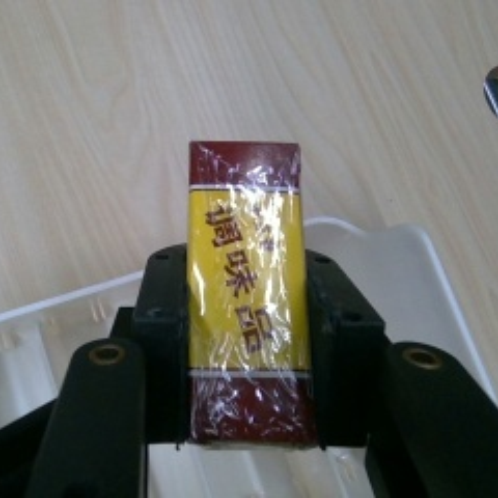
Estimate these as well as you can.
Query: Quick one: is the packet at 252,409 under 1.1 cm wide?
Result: no
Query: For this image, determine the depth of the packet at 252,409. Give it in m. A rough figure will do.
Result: Maybe 0.08 m.
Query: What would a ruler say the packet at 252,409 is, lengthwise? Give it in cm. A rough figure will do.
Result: close to 6 cm
